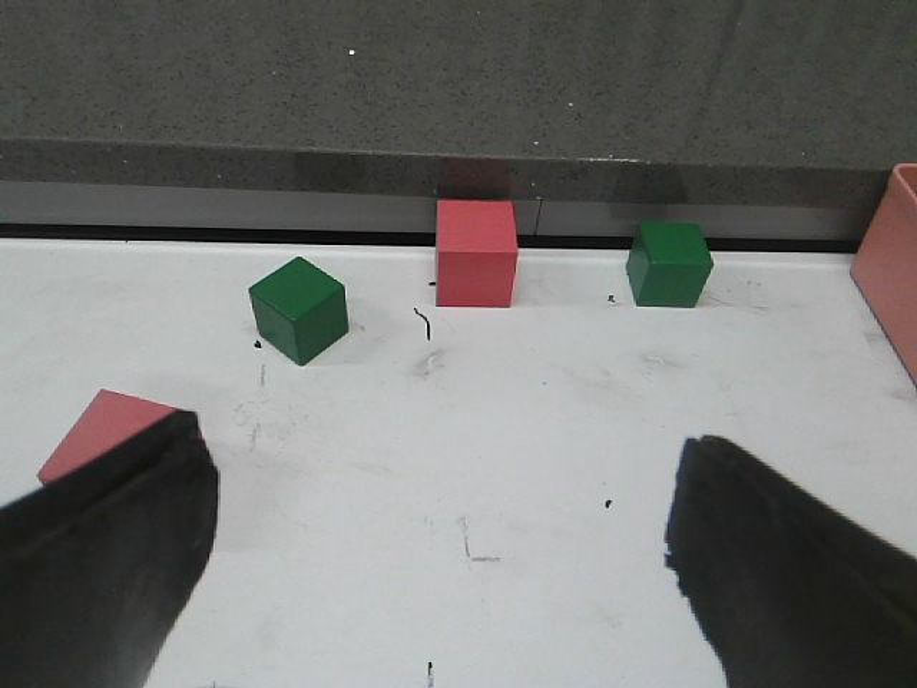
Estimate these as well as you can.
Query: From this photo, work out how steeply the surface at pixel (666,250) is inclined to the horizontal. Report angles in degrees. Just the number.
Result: 3
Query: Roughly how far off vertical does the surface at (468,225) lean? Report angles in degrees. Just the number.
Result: 89
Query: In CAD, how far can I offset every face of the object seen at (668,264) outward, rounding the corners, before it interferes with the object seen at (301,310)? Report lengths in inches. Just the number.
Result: 8.8
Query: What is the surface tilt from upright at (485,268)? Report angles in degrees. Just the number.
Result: 1
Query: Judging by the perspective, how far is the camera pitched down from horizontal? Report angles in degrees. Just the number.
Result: 50
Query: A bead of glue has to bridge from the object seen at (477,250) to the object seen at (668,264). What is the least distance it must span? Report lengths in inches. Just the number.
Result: 3.8
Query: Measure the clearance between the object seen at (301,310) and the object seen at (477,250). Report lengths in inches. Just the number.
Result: 2.8
